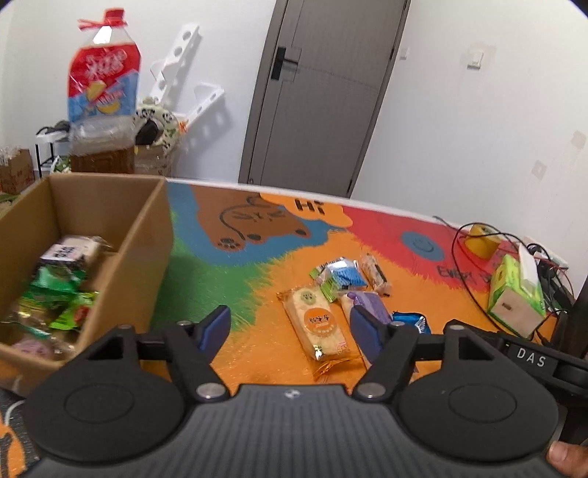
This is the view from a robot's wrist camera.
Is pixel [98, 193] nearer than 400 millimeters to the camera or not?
yes

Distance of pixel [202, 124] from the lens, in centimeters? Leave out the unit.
164.6

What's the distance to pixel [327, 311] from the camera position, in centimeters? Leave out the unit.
25.4

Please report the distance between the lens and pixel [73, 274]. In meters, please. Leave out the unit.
0.183

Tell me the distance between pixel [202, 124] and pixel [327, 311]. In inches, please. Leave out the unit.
69.3

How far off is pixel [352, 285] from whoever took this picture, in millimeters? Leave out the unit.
303

